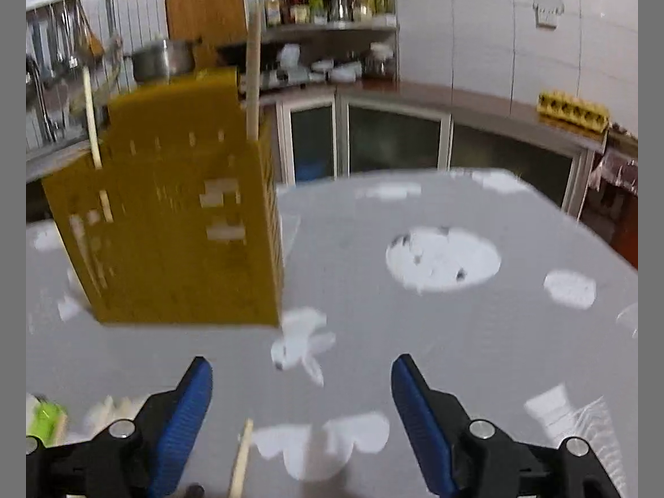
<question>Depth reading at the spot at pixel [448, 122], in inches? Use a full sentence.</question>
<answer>The spot at pixel [448, 122] is at a depth of 46.0 inches.</answer>
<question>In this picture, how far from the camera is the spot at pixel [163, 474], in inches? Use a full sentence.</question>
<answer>The camera depth at the spot at pixel [163, 474] is 2.2 inches.</answer>
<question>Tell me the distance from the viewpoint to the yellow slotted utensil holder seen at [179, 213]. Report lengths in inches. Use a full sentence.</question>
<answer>Measured from the camera, the yellow slotted utensil holder seen at [179, 213] is 7.6 inches away.</answer>
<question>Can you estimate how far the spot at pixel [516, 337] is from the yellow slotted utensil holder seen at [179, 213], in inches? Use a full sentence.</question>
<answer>The vector from the yellow slotted utensil holder seen at [179, 213] to the spot at pixel [516, 337] has a length of 9.6 inches.</answer>
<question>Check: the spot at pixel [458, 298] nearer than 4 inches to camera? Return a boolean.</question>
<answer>false</answer>
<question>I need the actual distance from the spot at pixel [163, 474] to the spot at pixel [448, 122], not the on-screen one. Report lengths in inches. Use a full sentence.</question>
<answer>A straight line from the spot at pixel [163, 474] to the spot at pixel [448, 122] would be 51.3 inches long.</answer>
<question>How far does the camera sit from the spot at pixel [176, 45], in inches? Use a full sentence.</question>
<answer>The spot at pixel [176, 45] is at a depth of 41.0 inches.</answer>
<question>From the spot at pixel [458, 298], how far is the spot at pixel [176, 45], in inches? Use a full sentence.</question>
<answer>Measured point to point, the spot at pixel [458, 298] and the spot at pixel [176, 45] are 50.8 inches apart.</answer>
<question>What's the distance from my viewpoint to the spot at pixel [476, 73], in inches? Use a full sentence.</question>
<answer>The spot at pixel [476, 73] is at a depth of 59.2 inches.</answer>
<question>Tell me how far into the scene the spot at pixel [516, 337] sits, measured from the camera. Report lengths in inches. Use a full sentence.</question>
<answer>In camera coordinates, the spot at pixel [516, 337] has a depth of 8.9 inches.</answer>
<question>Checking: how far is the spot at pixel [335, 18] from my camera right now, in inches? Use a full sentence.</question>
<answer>The estimated depth of the spot at pixel [335, 18] from the camera is 61.9 inches.</answer>
